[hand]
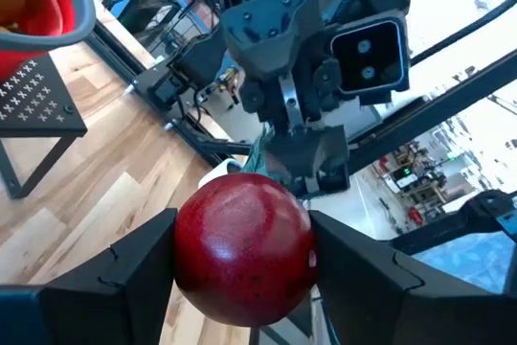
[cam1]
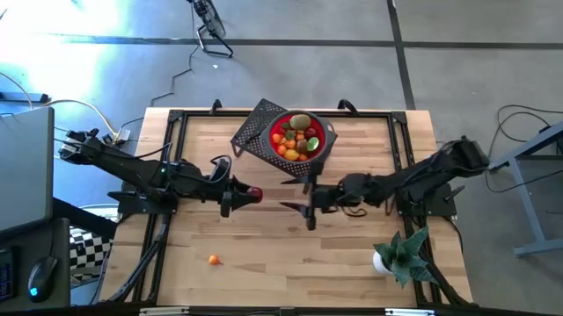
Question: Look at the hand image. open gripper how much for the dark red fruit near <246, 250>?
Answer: Something like 0.041 m.

